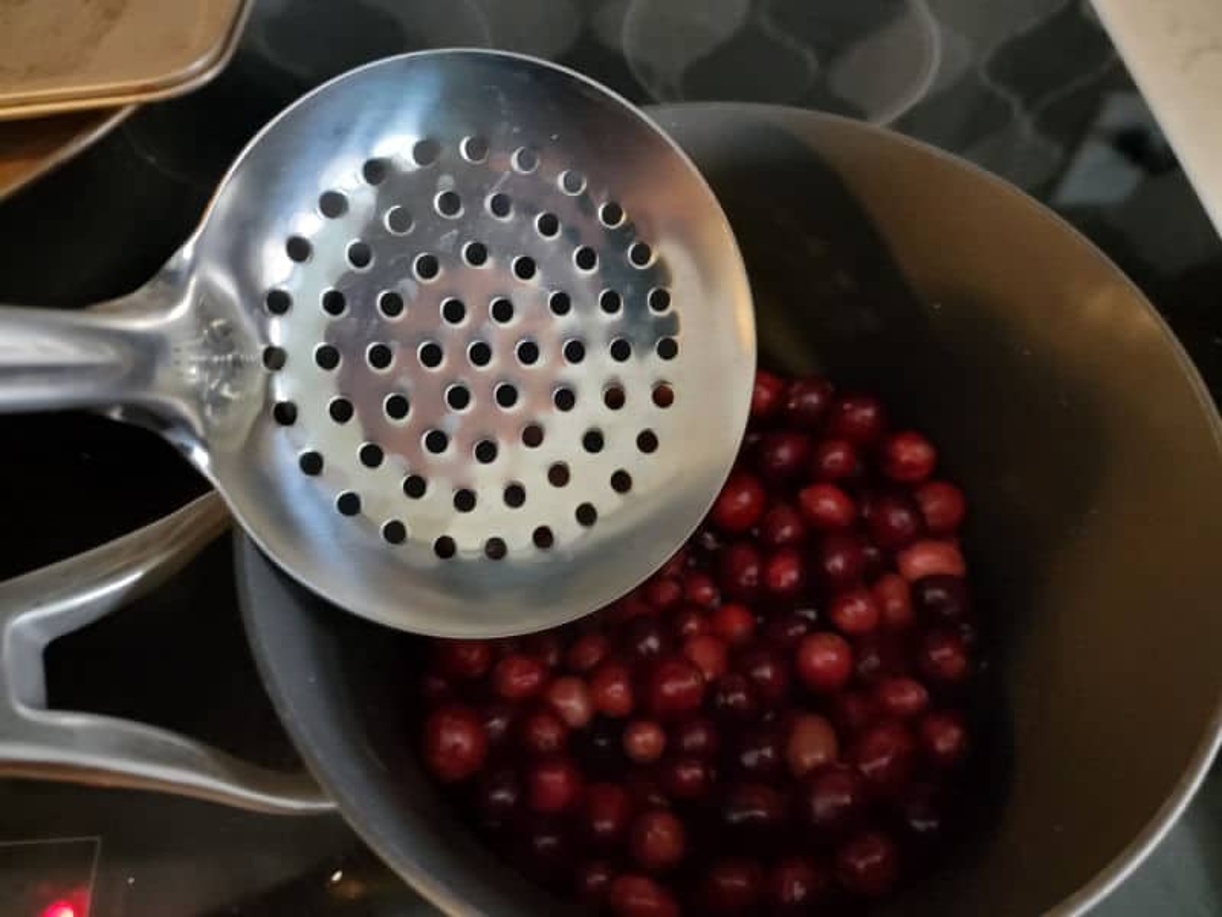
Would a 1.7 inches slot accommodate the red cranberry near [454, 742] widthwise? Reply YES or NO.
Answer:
YES
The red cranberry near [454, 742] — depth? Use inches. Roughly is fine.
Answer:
16 inches
